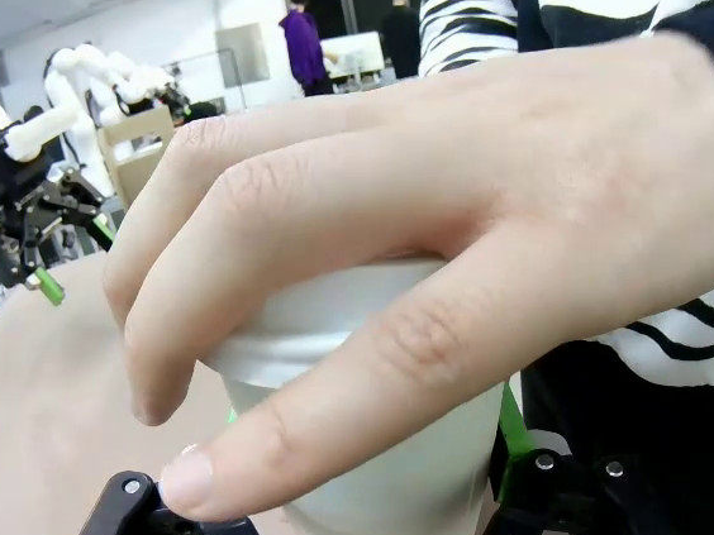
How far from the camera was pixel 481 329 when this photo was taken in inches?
2.57

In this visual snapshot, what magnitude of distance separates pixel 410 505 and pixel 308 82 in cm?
415.1

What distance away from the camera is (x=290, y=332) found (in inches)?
3.27

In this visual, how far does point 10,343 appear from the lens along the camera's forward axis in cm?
50.9

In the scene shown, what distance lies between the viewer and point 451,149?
0.074m

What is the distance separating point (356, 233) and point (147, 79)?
86.83 inches

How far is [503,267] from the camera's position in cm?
6.8

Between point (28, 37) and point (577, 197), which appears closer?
point (577, 197)

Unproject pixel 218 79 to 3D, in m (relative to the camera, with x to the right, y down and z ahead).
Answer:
(-1.794, -2.476, 5.513)

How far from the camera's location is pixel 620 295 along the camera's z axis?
0.067m

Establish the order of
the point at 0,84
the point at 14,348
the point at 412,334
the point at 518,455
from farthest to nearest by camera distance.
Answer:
the point at 0,84
the point at 14,348
the point at 518,455
the point at 412,334

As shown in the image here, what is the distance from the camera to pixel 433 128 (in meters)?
0.077

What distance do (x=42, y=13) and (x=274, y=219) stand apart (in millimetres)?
6041

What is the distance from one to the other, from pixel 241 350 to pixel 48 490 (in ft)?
1.094

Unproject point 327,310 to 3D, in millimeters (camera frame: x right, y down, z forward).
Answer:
(-5, 8, 81)

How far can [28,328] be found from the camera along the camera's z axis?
0.539 m

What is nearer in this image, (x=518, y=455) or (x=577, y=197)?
(x=577, y=197)

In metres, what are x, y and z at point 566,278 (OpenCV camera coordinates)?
(0.032, 0.002, 0.066)

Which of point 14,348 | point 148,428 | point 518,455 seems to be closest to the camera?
point 518,455

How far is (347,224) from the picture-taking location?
7.4cm

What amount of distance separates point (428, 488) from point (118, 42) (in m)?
6.510

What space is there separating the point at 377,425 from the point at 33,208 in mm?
442
